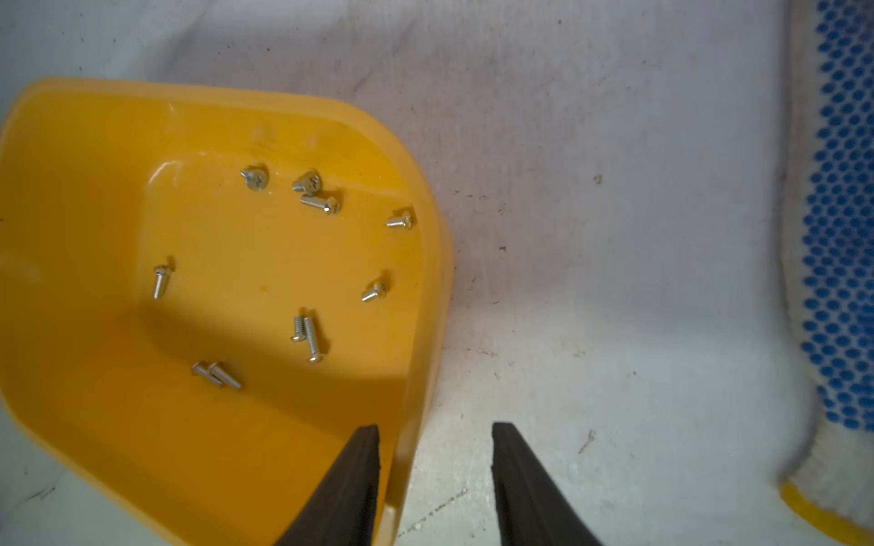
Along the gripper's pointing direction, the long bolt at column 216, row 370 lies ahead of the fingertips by 82 millimetres.
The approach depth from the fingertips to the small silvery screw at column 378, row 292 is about 75 millimetres.
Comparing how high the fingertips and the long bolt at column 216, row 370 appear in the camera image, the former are lower.
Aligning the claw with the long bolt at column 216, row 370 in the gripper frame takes 136 millimetres left and 51 millimetres down.
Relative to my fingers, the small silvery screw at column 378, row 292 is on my left.
